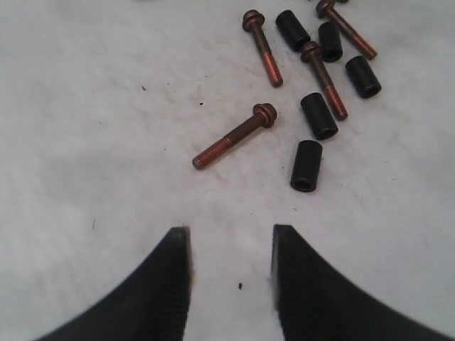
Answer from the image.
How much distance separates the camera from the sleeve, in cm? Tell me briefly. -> I'd say 25.5cm.
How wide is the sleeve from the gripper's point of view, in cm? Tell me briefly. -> It measures about 1.8cm.
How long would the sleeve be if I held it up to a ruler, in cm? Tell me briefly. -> It measures roughly 4.0cm.
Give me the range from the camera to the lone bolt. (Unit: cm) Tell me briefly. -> 26.0cm from the camera.
